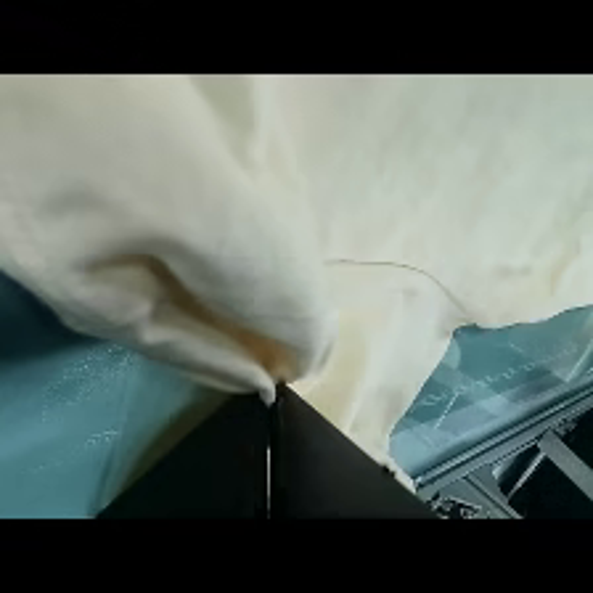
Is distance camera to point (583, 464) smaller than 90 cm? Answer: yes
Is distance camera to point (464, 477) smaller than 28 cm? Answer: no
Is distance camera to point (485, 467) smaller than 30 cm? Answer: no
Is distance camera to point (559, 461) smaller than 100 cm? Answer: yes
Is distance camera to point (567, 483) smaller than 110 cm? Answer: yes
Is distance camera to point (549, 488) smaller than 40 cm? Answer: no
